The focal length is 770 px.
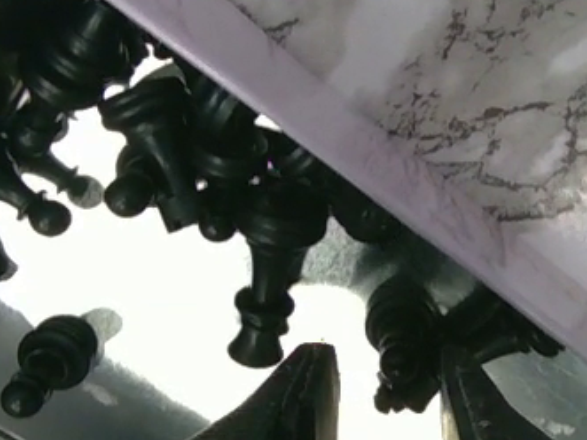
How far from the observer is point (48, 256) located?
7.08 inches

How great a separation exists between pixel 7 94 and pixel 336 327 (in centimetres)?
8.2

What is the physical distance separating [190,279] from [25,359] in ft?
0.126

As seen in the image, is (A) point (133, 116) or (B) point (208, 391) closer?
(A) point (133, 116)

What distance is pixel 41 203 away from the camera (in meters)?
0.161

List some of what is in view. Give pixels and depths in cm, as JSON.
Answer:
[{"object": "white box", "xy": [403, 169], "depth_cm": 15.3}]

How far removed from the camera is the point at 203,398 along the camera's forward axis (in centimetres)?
18.6

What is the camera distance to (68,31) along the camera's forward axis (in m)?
0.145

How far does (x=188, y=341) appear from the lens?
0.596 ft

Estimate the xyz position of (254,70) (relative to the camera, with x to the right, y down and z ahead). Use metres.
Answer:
(-0.006, -0.027, 0.142)

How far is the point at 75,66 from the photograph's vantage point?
0.482 ft

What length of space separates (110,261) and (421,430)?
81mm

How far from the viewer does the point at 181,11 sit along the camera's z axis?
14.2cm

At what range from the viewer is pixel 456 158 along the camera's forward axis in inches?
6.31

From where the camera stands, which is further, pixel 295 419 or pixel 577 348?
pixel 577 348

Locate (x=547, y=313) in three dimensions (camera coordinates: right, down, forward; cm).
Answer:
(5.1, 1.9, 15.0)

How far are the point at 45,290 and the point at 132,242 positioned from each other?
0.024 meters

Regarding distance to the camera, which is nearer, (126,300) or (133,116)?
(133,116)
